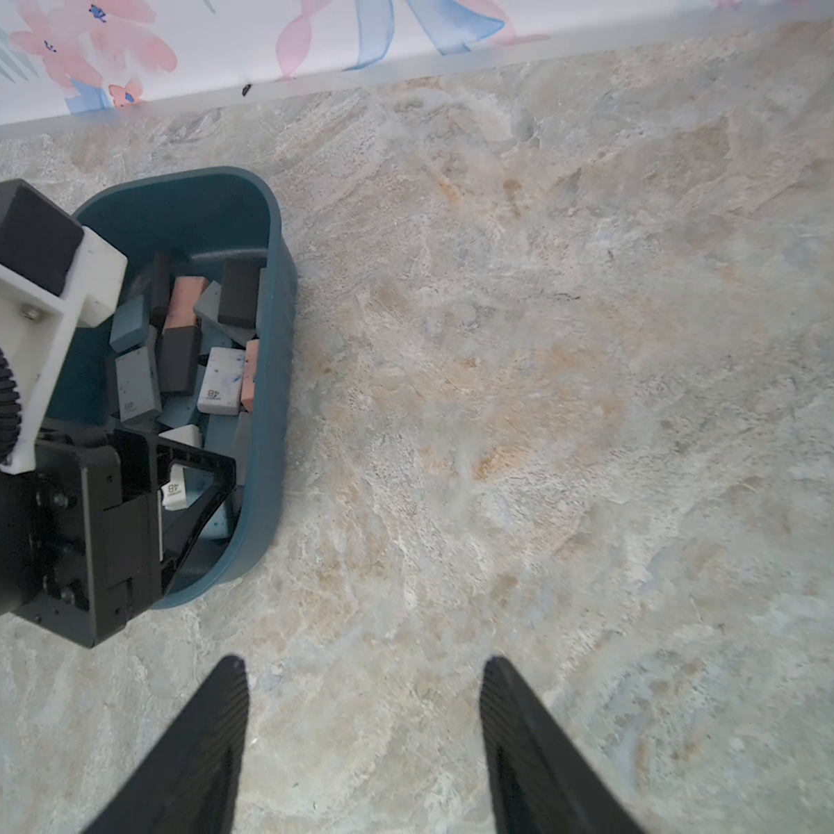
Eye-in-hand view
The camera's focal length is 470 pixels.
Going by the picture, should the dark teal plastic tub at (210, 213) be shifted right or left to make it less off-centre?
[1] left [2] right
[2]
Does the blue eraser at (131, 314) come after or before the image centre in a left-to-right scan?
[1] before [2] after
[1]
